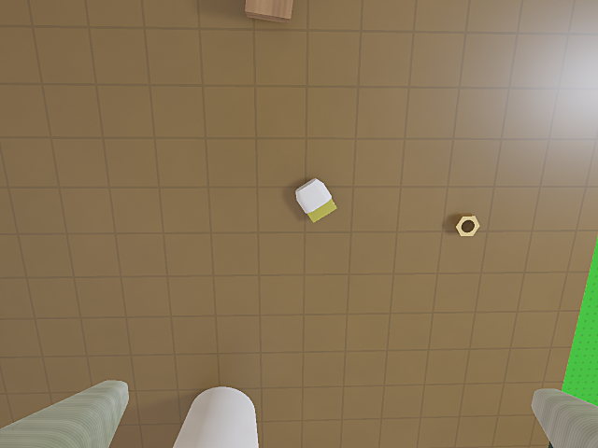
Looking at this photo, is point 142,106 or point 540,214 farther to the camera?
point 540,214

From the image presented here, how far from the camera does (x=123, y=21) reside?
0.296m

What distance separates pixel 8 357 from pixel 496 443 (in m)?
0.443

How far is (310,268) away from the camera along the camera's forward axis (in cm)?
35.9

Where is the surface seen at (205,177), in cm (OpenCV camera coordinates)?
(-7.0, -3.4, 33.2)

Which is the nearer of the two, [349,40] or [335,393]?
[349,40]

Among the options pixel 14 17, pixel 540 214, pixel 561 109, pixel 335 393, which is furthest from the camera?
pixel 335 393

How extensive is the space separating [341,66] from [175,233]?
17.4 cm

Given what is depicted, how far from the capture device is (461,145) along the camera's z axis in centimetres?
33.2

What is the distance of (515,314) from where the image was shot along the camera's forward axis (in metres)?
0.380

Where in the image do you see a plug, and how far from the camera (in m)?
(315, 200), 0.328 m

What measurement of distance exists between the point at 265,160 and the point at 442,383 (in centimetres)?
25.3

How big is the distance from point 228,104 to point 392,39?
0.400 ft

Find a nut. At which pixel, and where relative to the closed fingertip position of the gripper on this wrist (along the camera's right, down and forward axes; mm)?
[470, 228], offset (126, -37, 245)

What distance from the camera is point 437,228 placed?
352mm

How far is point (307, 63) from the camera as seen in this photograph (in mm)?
309

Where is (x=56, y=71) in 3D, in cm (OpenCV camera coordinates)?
(-16.5, -10.4, 30.4)

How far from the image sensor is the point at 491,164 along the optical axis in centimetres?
33.8

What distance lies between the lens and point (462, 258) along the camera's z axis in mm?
362
